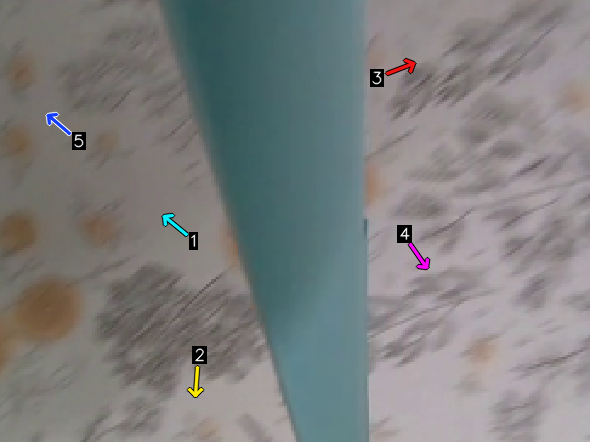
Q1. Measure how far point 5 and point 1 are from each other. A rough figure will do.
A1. That's roughly 8 cm.

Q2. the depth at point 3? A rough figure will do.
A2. About 31 cm.

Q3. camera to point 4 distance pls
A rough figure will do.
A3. Roughly 29 cm from the viewpoint.

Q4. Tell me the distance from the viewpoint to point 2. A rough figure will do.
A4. Close to 29 cm.

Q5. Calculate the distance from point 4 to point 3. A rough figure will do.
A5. My estimate is 10 cm.

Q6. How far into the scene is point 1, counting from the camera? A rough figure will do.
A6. It's about 30 cm away.

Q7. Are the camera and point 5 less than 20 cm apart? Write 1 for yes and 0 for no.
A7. 0

